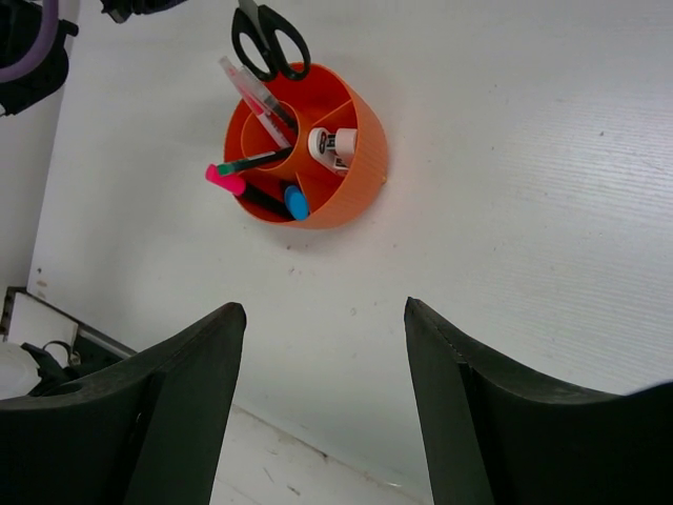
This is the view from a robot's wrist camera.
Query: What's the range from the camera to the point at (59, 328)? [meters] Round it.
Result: 0.68m.
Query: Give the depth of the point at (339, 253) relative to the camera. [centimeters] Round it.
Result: 45cm.
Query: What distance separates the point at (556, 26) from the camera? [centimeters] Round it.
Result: 37cm.
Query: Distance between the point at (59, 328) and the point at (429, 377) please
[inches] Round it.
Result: 30in.
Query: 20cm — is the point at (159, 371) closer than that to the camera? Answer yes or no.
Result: Yes.
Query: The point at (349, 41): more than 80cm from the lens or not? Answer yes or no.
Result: No.
